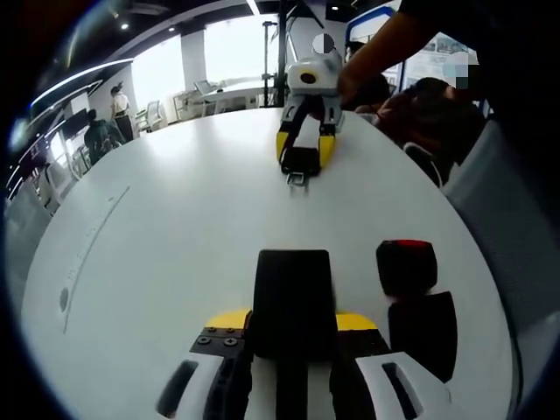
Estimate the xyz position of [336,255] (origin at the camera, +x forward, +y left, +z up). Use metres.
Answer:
(0.160, -0.043, -0.030)

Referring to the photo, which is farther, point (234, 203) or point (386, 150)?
point (386, 150)

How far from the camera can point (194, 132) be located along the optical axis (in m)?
0.426

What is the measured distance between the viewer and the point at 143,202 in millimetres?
208

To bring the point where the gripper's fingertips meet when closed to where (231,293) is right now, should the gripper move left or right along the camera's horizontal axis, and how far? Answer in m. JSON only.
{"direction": "left", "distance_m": 0.048}

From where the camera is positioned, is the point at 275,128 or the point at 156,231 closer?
the point at 156,231

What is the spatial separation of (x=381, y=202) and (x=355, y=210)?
0.044 m

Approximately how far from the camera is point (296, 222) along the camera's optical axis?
0.186 m

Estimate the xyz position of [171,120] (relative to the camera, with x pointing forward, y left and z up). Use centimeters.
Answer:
(357.9, 302.5, 266.4)

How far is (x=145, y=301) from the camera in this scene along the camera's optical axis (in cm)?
11.8

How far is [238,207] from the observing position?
20.0cm

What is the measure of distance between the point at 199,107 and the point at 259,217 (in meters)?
4.740

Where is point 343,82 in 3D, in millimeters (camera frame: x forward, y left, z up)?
(238, -93, 237)

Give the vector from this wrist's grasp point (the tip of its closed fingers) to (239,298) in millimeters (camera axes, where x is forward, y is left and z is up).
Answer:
(16, 41, 0)

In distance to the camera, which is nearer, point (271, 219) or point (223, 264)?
point (223, 264)

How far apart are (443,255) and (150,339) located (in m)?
0.300

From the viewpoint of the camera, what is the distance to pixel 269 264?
0.373 ft

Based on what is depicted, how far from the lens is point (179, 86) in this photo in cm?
303.7

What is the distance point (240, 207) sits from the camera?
20.0 centimetres

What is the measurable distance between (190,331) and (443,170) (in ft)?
2.904

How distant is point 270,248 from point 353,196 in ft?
0.397

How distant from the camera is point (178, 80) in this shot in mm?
2928

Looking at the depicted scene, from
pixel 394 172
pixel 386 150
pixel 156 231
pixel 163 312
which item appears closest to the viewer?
pixel 163 312

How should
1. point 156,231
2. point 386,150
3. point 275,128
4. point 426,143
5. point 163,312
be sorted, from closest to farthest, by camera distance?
point 163,312 → point 156,231 → point 386,150 → point 275,128 → point 426,143

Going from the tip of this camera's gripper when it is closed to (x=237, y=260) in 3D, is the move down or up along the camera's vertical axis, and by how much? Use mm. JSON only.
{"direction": "up", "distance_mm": 26}

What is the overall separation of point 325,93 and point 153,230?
0.312 meters

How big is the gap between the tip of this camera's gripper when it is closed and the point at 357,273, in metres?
0.066
